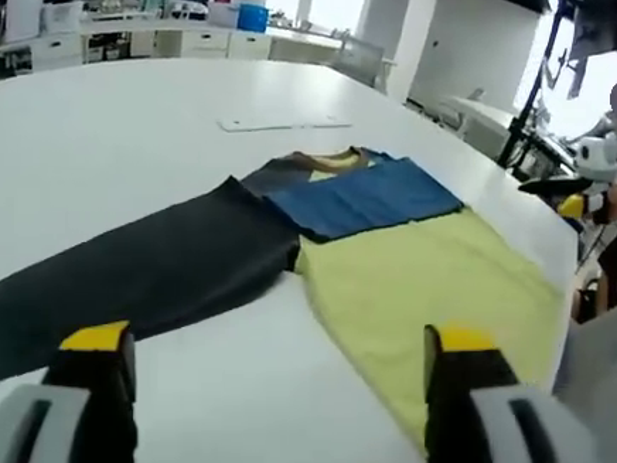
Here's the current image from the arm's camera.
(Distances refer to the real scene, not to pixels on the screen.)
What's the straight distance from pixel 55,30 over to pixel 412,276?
Roughly 242.1 centimetres.

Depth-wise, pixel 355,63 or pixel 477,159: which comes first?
Pixel 477,159.

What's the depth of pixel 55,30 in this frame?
Roughly 111.0 centimetres.

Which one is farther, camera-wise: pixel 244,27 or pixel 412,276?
Pixel 244,27.

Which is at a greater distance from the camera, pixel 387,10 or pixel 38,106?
Pixel 387,10.

